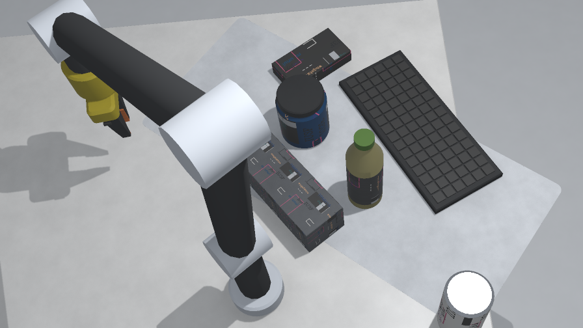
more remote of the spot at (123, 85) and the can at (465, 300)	can at (465, 300)
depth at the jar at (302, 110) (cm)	111.5
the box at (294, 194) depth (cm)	109.4
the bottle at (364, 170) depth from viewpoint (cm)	103.1
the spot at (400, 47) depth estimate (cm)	129.4
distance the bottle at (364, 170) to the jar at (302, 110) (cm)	15.4
